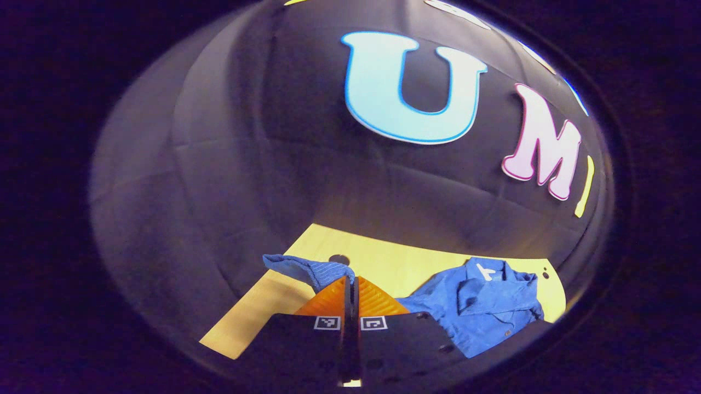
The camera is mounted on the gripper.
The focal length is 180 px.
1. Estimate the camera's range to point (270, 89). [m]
I'd say 0.305m.
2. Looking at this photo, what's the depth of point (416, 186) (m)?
0.378m or so.
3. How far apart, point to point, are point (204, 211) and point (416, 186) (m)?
About 0.551m.
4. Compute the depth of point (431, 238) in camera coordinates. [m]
0.454m or so.
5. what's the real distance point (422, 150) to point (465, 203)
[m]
approx 0.189m
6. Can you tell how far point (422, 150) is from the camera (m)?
Its depth is about 0.331m.
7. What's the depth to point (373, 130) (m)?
Depth: 0.329m.
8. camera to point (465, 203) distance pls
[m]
Close to 0.370m.
